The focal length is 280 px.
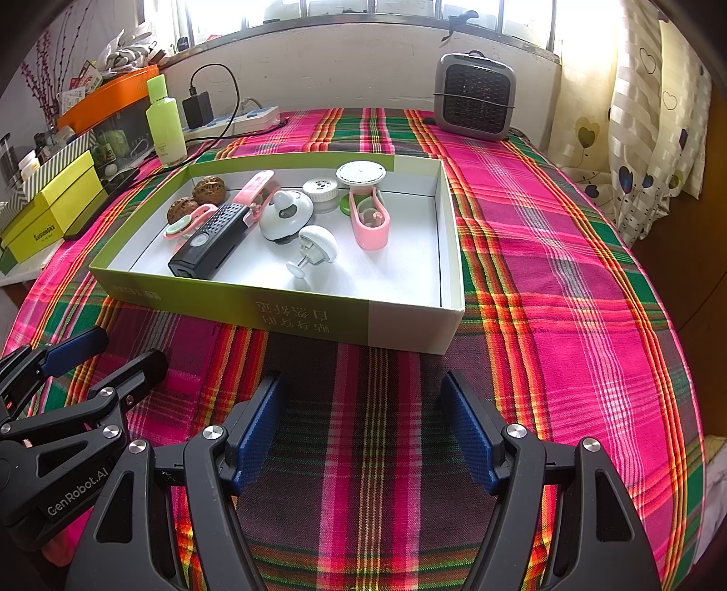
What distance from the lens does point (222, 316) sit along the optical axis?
0.444 feet

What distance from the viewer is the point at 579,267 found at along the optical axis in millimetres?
167

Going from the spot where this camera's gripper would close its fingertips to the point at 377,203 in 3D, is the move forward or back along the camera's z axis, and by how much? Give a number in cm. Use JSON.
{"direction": "forward", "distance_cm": 4.3}

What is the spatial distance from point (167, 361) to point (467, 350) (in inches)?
6.41

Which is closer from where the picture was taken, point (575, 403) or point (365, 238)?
point (575, 403)

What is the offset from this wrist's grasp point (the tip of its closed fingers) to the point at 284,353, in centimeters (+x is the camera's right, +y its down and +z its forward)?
(-3.9, -1.2, 0.3)

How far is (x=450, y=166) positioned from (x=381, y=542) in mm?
312

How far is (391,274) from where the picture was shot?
162 millimetres

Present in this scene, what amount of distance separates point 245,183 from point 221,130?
260mm

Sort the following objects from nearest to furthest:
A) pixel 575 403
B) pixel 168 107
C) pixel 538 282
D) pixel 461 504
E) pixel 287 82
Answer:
pixel 461 504 < pixel 575 403 < pixel 538 282 < pixel 168 107 < pixel 287 82

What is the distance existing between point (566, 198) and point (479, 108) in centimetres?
18.0

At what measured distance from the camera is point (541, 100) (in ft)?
1.383

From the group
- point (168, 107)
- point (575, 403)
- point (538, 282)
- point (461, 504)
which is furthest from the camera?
point (168, 107)

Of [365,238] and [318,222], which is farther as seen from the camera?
[318,222]

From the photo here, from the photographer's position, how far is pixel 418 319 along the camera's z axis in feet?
0.363

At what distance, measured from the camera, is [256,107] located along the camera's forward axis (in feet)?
1.361

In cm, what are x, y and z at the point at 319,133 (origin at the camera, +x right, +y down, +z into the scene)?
(-5.9, -24.0, 33.5)

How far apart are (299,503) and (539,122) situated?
2.603 ft

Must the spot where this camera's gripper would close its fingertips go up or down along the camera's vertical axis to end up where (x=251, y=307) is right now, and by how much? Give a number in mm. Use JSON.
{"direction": "up", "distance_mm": 35}

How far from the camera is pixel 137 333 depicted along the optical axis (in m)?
0.138

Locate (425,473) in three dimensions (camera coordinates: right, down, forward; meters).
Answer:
(0.026, 0.069, 0.097)

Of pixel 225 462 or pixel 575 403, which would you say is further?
pixel 575 403

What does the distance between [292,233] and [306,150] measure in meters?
0.171

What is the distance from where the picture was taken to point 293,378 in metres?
0.125

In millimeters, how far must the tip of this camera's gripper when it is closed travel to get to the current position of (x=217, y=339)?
81

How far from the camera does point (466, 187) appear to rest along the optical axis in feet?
0.755

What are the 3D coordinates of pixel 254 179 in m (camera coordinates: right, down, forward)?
(-0.085, -0.099, 0.194)
